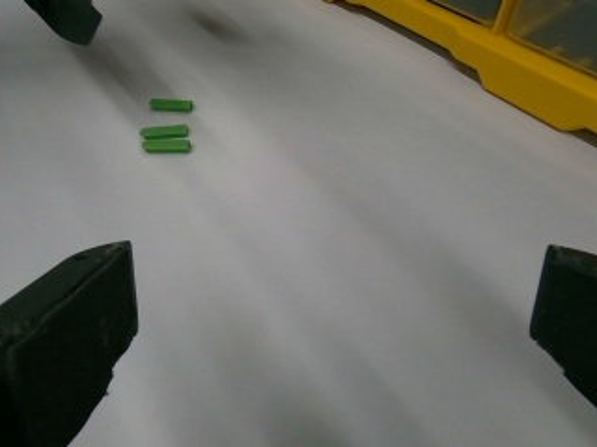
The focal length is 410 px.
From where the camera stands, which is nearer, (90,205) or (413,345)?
(413,345)

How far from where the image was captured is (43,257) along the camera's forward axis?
0.587 feet

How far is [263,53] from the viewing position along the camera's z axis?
269 mm

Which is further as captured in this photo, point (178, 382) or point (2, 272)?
point (2, 272)

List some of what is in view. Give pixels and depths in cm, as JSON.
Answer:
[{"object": "pegs", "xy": [165, 133], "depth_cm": 21.6}]

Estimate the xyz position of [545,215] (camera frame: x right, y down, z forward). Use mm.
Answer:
(110, -4, 181)

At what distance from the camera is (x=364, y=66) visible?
25.5 cm

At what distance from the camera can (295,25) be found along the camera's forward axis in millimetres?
288

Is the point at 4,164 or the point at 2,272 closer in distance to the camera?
the point at 2,272

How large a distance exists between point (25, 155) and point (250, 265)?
150mm

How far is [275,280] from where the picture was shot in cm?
16.7

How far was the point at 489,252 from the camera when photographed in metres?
0.17

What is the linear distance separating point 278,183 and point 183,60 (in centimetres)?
13.2

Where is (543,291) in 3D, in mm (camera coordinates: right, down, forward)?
(53, 15, 88)

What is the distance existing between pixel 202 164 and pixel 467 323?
0.14 meters

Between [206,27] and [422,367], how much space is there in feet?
0.89

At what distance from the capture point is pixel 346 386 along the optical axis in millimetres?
141

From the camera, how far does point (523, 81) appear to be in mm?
214
